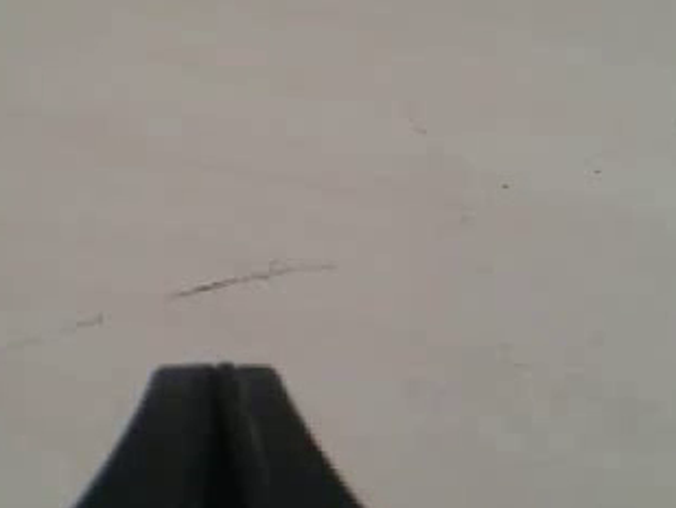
distance camera the spot at (217, 66)
In mm, please. Just the number.
488
in the picture how much farther away the spot at (528, 68) is than the spot at (16, 90)
In mm, please. Just the number.
107
What's the depth to the spot at (639, 178), in mm? Just the number.
494
Work out how far the spot at (16, 90) is from the spot at (528, 68). In mm, please. Just the number.
255
Work out how far the spot at (230, 246) is from the camera's viewpoint. In mm, please. Just the number.
399
what depth is the spot at (403, 261) at
In mm, please. Just the number.
415
